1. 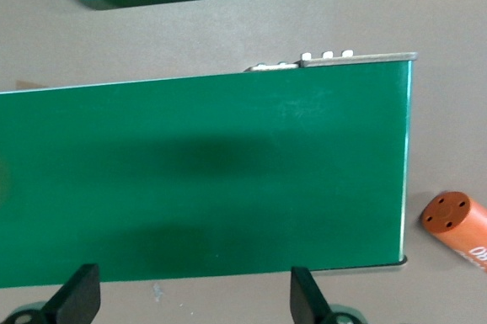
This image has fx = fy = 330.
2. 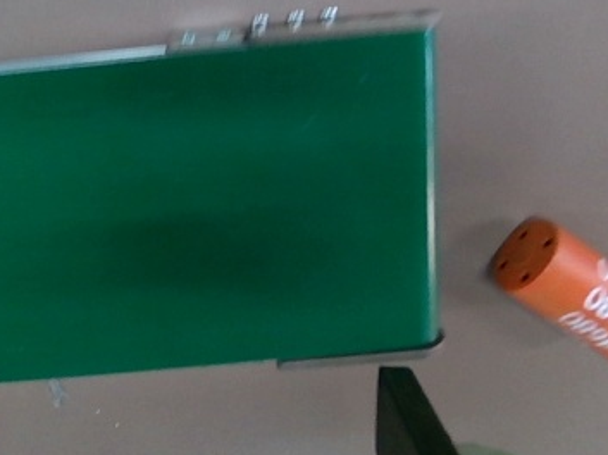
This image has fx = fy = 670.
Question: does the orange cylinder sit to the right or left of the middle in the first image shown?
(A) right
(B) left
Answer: (A)

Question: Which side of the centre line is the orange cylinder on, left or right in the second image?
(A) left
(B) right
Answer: (B)

